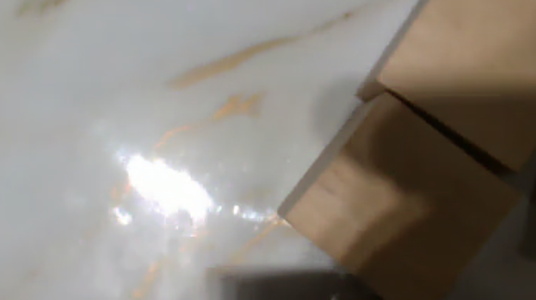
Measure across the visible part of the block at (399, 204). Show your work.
True size ≈ 4.8 cm
Opposite edges: (347, 270), (449, 141)
Size in the image = √((449 - 347)² + (270 - 141)²) = 164 px
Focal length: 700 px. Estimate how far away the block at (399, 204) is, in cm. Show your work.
Distance = focal length × true size / size in the image = 700 × 4.8 / 164 = 20.5 cm
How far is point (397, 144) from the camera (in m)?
0.20
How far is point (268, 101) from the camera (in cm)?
25.5
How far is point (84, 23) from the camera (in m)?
0.26
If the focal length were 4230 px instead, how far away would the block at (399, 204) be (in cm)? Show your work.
Distance = focal length × true size / size in the image = 4230 × 4.8 / 164 = 123.8 cm
